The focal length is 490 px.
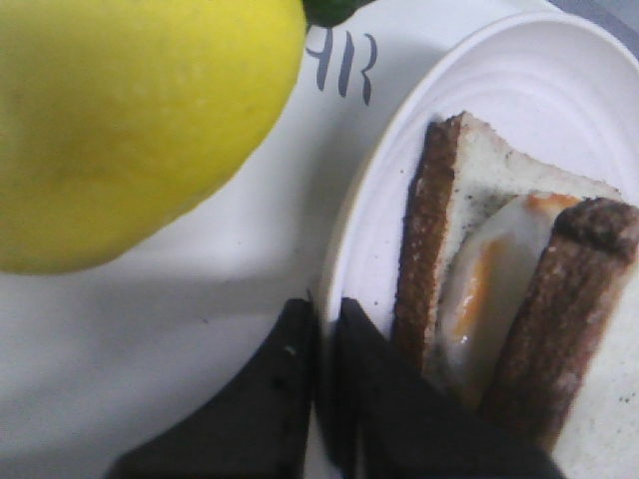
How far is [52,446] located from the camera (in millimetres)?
105

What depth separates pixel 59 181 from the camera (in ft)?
0.250

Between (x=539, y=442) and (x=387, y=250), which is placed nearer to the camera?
(x=539, y=442)

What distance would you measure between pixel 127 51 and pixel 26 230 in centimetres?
3.4

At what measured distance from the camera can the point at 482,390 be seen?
129mm

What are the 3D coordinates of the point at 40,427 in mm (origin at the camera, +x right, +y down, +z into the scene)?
(-59, 45, 105)

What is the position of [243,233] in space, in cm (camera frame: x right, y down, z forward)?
(-2.3, 0.5, 14.5)

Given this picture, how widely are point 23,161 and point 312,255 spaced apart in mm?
97

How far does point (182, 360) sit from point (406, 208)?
0.081 metres

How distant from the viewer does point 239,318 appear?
13.8 cm

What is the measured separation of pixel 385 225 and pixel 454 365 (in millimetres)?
45

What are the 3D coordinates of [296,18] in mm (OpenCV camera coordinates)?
(-5, -41, 102)

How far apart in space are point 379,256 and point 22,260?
0.312ft

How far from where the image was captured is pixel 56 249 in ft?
0.281

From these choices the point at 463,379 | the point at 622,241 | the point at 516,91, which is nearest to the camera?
the point at 622,241

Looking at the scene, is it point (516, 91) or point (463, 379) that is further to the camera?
point (516, 91)

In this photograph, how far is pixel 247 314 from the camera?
140mm

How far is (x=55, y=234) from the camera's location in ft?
0.271

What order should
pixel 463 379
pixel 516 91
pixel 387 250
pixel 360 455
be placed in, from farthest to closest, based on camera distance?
1. pixel 516 91
2. pixel 387 250
3. pixel 463 379
4. pixel 360 455

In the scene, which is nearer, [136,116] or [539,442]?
[136,116]

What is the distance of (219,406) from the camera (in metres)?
0.073

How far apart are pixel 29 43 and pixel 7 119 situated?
0.011m

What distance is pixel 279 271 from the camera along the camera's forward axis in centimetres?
15.0
